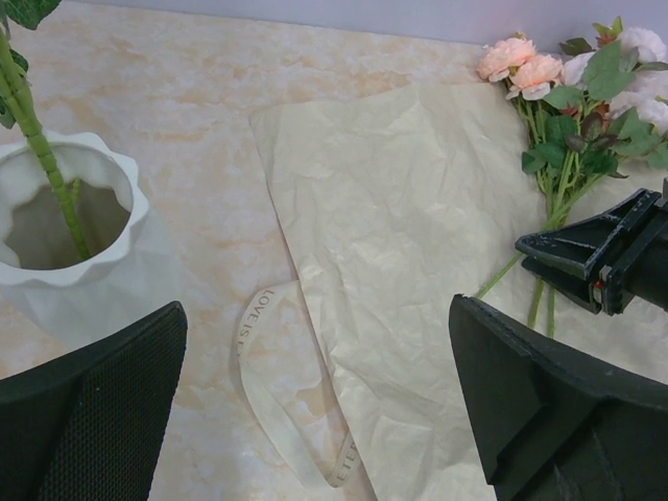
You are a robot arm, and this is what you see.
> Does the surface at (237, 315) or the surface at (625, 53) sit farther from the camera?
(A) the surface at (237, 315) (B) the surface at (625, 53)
(B)
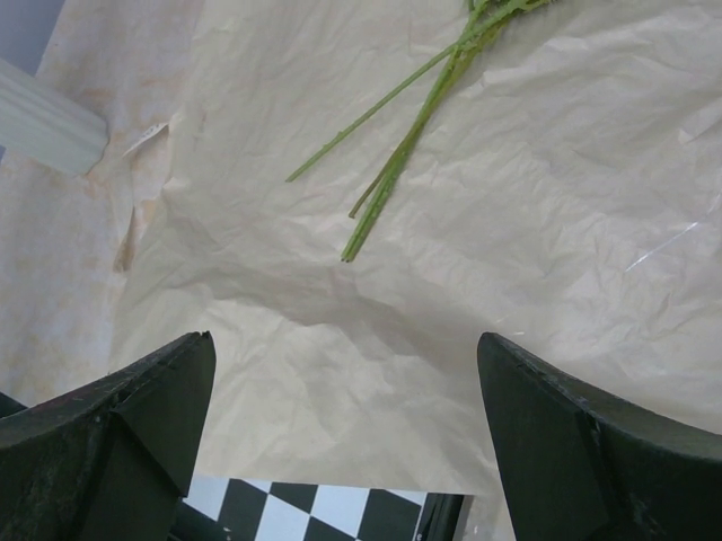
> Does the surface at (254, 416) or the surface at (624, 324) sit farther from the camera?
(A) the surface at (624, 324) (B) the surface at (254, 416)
(B)
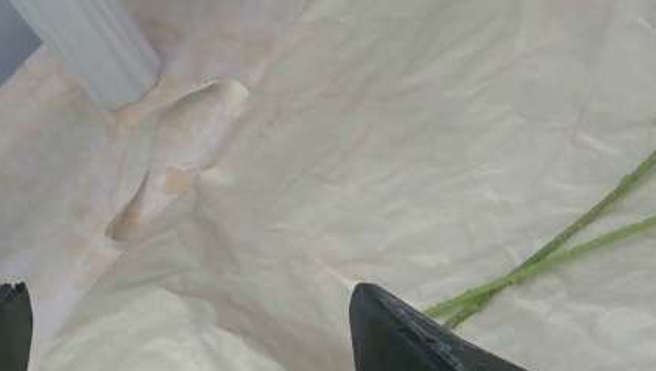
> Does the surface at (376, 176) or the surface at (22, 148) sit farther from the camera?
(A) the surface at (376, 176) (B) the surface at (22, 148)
(B)
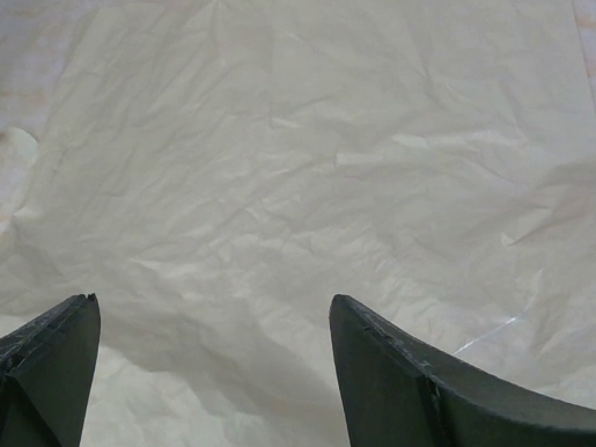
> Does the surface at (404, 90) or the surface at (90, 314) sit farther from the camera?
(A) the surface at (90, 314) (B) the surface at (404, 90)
(B)
